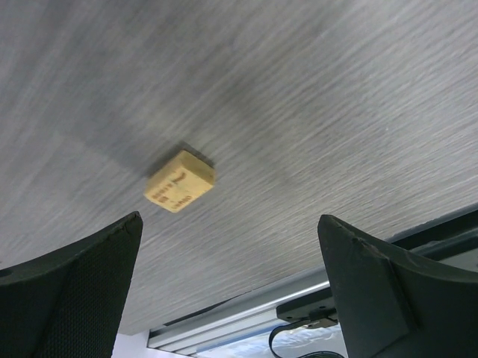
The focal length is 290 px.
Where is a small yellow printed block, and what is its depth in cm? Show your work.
Position in the image: (180, 180)
Opposite edges: (156, 204), (204, 162)
Size in the image = sqrt((204 - 156)^2 + (204 - 162)^2) = 64 px
Physical size: about 3.5 cm
Depth = focal length * physical size / size in the image = 290 * 3.5 / 64 = 15.9 cm
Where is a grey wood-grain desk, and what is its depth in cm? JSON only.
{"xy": [336, 89], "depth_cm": 12.5}
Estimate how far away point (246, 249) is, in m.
0.221
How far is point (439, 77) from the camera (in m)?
0.122
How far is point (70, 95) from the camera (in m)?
0.123
